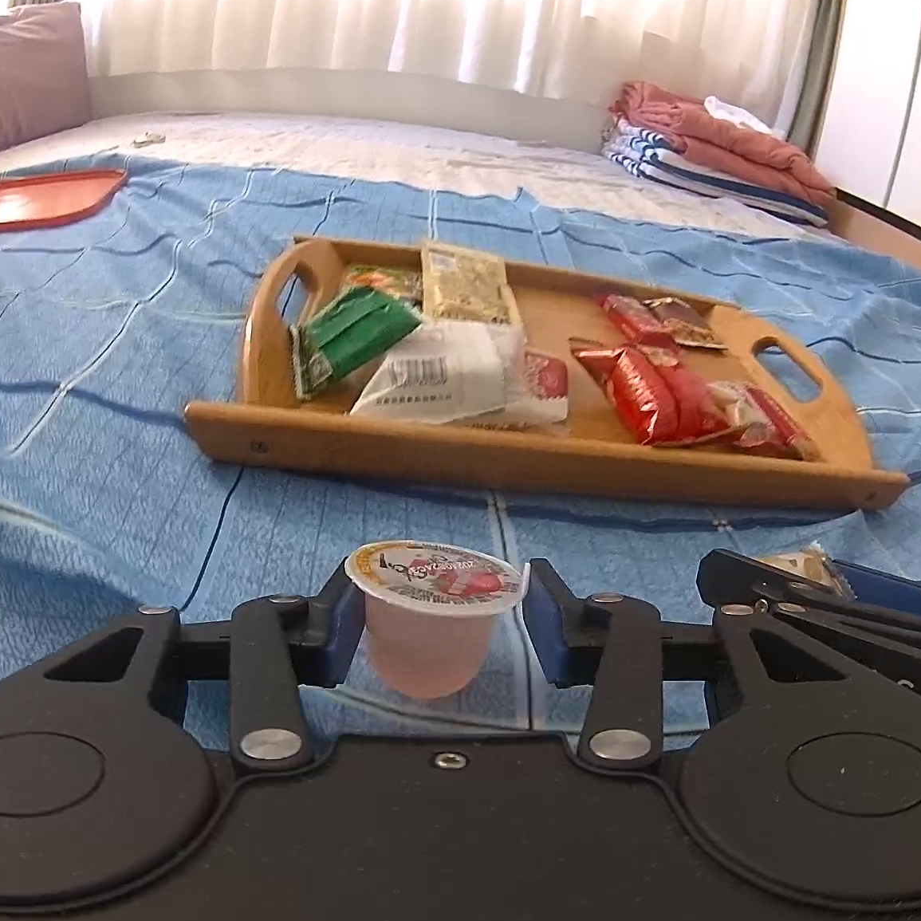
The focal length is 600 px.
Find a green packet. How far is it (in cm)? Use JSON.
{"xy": [350, 340], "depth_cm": 27.5}
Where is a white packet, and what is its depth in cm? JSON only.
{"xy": [446, 380], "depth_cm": 25.3}
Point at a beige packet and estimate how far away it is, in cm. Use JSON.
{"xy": [466, 293], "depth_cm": 38.5}
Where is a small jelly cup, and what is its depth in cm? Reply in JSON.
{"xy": [434, 623], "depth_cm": 12.8}
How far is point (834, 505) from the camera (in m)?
0.273
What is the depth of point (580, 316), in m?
0.422
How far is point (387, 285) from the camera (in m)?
0.401
